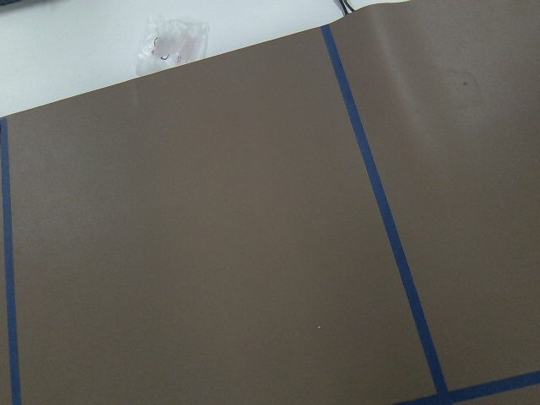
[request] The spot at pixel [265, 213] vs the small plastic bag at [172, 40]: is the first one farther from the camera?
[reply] no
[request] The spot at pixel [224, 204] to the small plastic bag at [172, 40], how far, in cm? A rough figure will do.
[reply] Around 32 cm, point to point.
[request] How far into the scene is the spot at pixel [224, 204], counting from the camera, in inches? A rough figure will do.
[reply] The depth is 16 in.
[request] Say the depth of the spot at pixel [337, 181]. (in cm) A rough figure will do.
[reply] 40 cm from the camera.
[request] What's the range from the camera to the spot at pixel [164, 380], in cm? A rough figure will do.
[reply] The spot at pixel [164, 380] sits about 38 cm away.
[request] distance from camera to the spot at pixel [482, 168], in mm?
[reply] Roughly 388 mm.
